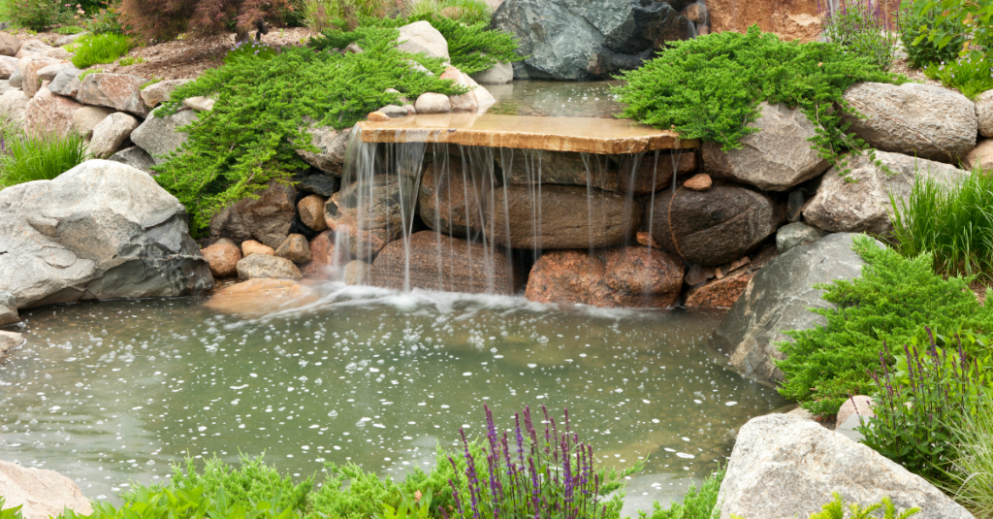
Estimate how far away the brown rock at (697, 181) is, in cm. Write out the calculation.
Endpoints: (682, 183), (712, 183)
Real span ≈ 28.6 cm
Apparent span = 712 - 682 = 30 px
Focal length ≈ 700 px
Distance = focal length · real span / apparent span = 700 · 28.6 / 30 = 667.3 cm
